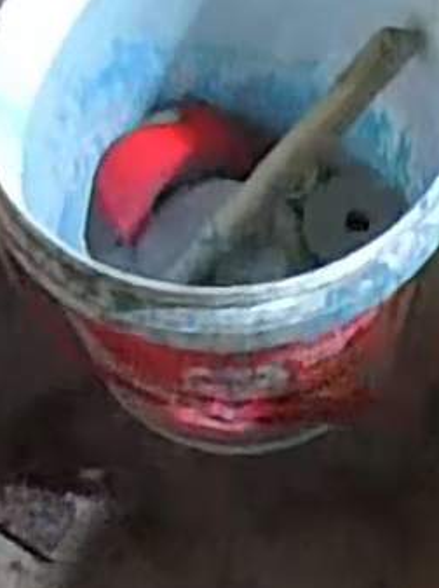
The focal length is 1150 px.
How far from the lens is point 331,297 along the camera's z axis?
0.682 metres

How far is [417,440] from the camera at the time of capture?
0.978 meters

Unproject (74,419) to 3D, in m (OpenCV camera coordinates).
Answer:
(-0.122, 0.106, 1.000)

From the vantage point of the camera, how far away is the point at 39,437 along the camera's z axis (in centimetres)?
99.7

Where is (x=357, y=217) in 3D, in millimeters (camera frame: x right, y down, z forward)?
(114, -63, 938)

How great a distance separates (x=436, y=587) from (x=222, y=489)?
0.193 m

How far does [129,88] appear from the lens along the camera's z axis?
945 millimetres

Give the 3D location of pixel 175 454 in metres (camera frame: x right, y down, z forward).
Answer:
(-0.036, 0.134, 0.987)

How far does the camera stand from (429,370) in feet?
3.258

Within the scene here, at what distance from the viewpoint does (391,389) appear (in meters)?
0.985

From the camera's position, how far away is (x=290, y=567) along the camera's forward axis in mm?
955

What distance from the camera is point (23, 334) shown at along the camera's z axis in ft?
3.331

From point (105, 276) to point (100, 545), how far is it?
35.8cm

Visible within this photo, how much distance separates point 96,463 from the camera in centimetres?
98.7
